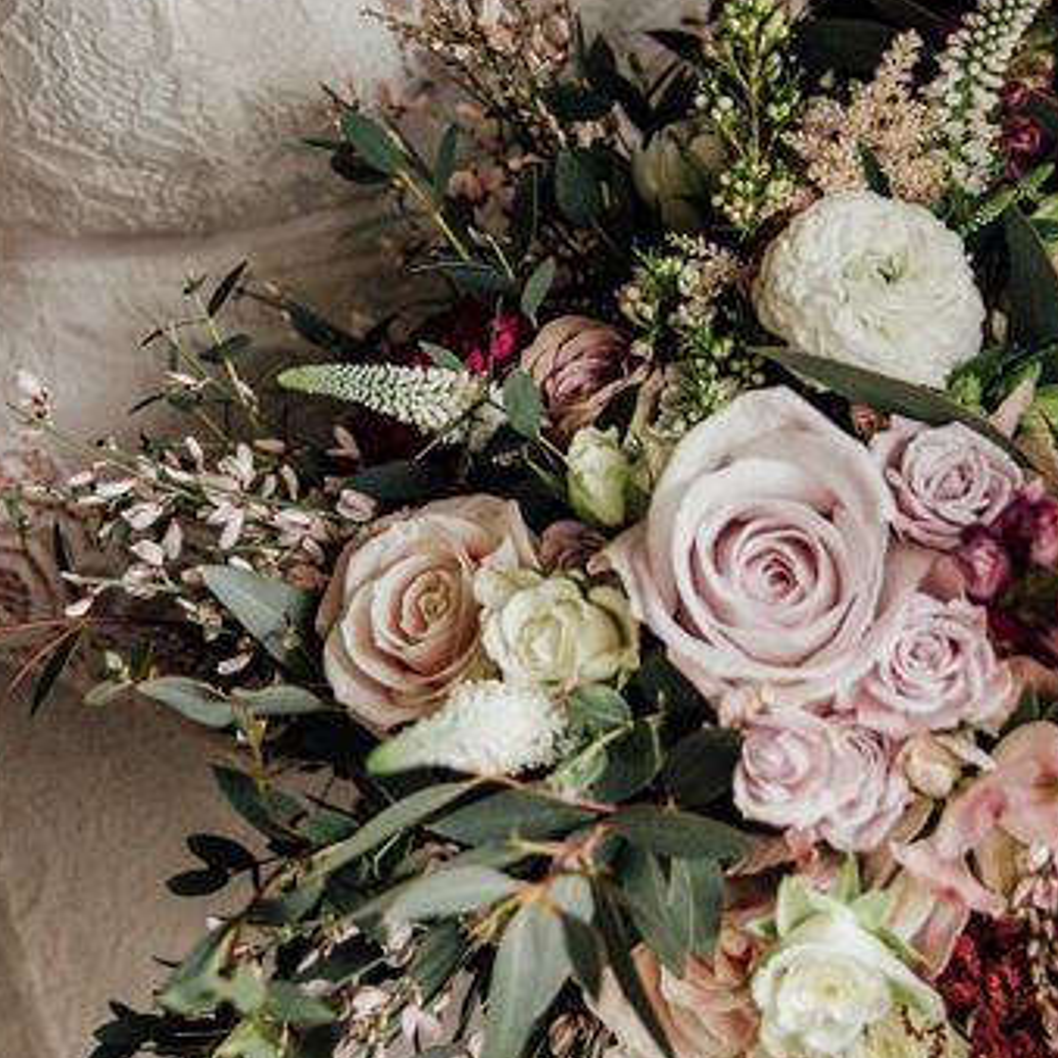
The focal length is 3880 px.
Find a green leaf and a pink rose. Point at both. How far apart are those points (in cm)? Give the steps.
Green leaf: pixel (884, 394), depth ≈ 93.4 cm
Pink rose: pixel (766, 553), depth ≈ 91.1 cm
Difference in the image plane ≈ 4.8 cm
Depth difference = 93.4 - 91.1 = 2.3 cm
Total distance = √(difference in the image plane² + depth difference²) = √(4.8² + 2.3²) = 5.3 cm
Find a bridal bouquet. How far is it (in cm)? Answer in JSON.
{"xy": [853, 660], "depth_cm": 90.5}
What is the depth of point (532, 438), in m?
0.962
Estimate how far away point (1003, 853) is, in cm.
92.9
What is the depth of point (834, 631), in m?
0.908
